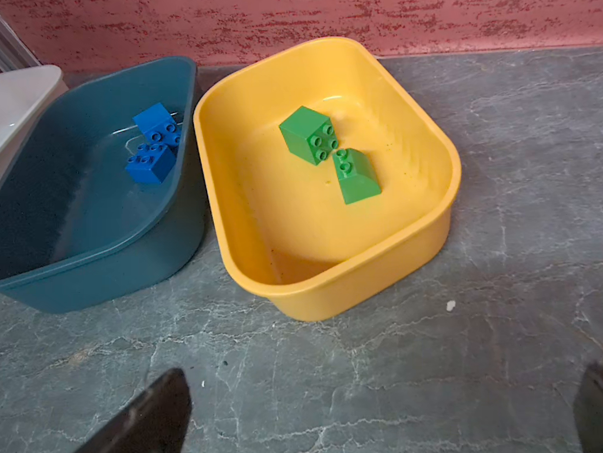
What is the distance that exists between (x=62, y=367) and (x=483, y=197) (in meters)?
0.334

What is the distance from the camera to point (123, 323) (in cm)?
34.7

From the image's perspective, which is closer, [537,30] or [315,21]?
[537,30]

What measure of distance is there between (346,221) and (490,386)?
0.150 m

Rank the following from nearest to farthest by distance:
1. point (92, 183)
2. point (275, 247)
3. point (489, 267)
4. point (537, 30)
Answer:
point (489, 267) → point (275, 247) → point (537, 30) → point (92, 183)

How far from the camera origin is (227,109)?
0.392 meters

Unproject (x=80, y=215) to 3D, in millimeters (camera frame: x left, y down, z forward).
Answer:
(207, -15, 435)

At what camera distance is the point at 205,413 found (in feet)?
0.931

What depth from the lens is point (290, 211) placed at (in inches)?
13.67

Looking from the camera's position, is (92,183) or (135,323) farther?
(92,183)

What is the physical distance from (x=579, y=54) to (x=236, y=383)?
0.412m

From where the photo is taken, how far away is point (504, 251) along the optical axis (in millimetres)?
266

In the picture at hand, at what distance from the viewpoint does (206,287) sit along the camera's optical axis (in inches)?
13.34

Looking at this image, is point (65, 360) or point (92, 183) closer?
point (65, 360)

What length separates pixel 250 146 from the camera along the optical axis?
0.410 meters

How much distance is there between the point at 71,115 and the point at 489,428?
0.476m

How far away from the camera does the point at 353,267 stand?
0.226m

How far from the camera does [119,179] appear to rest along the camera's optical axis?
0.451 m

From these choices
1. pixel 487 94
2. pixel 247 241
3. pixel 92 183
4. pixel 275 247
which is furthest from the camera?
pixel 92 183

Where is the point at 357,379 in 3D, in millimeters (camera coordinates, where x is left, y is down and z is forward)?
(-38, 87, 259)

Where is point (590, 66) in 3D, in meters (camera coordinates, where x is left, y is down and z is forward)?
(-0.283, -0.144, 0.328)

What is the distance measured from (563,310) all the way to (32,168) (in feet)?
1.501

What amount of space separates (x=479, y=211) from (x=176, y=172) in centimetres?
23.3
